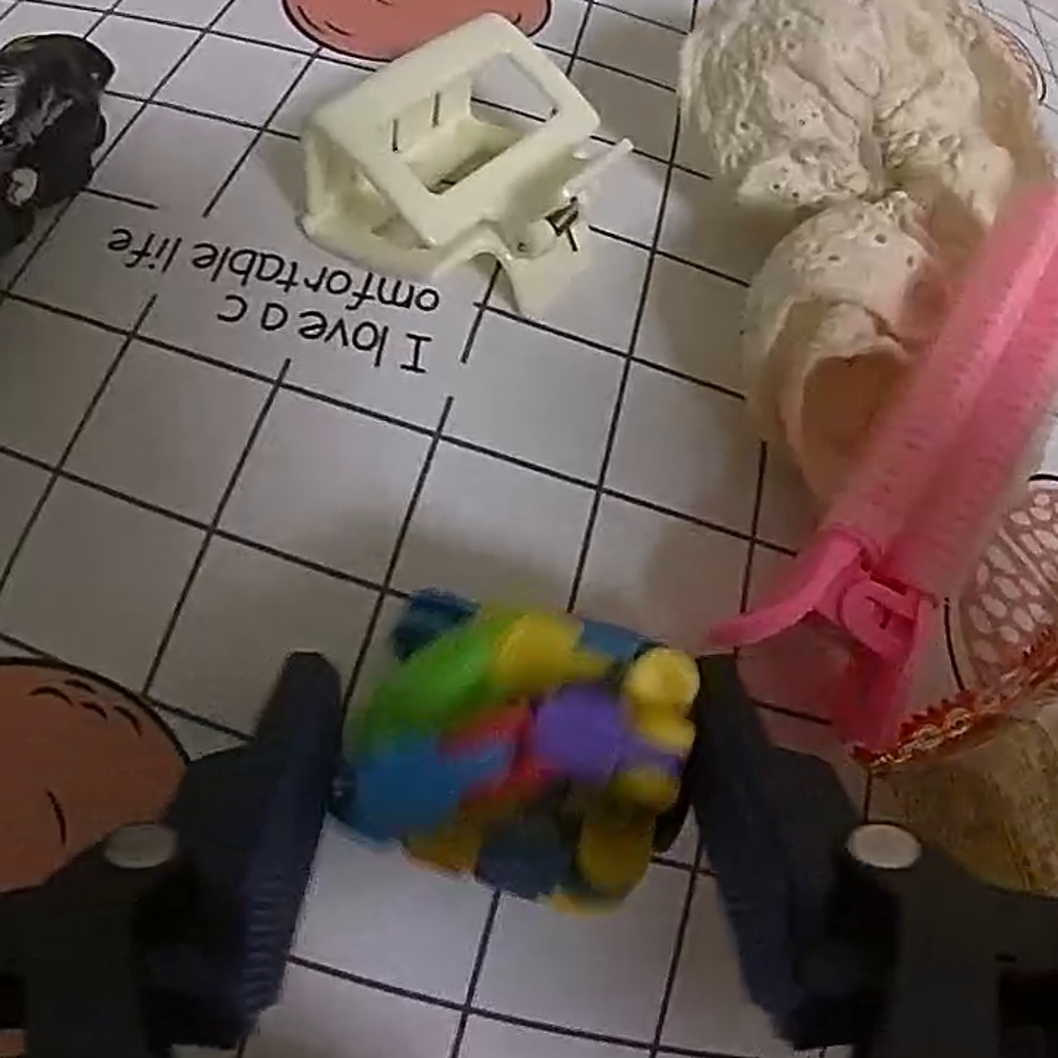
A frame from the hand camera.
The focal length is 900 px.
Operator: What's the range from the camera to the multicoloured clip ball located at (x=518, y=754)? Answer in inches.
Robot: Its depth is about 3.8 in.
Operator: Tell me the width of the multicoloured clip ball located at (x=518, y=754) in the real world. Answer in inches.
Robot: That'd be about 1.5 in.
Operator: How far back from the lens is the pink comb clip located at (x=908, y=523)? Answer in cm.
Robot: 12.7 cm.
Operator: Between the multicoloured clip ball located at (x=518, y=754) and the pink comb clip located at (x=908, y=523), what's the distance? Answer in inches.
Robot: The distance is about 2.8 in.
